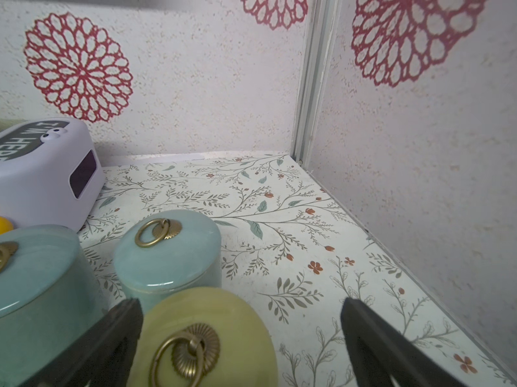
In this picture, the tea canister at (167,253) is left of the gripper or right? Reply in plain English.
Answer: Relative to the end effector, the tea canister at (167,253) falls on the left.
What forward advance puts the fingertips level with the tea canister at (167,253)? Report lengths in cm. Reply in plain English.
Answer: Along the tool axis, the tea canister at (167,253) sits beyond the tool tip by 5.4 centimeters.
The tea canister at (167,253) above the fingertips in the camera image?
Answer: Yes.
